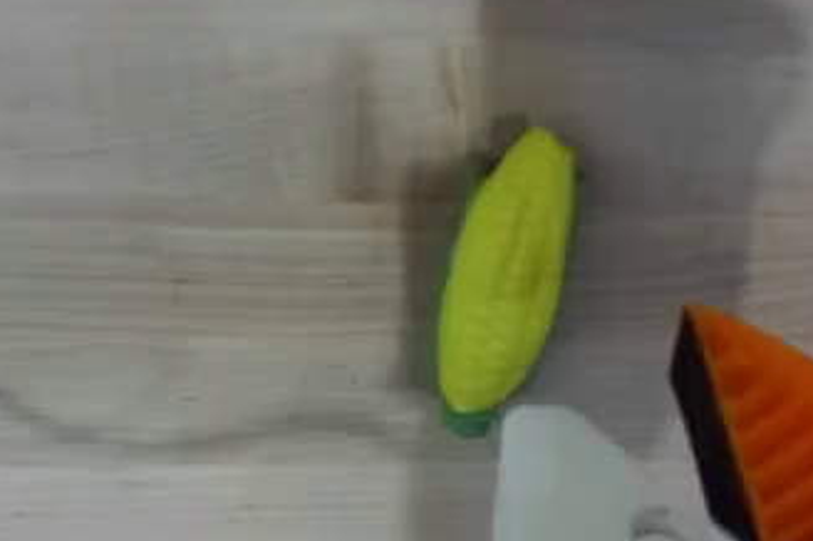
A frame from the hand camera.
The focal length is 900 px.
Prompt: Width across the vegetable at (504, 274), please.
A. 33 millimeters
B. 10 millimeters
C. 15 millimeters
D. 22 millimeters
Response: A

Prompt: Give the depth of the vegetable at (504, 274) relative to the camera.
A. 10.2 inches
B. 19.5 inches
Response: A

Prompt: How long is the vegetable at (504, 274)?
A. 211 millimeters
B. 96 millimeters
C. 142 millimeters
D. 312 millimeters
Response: B

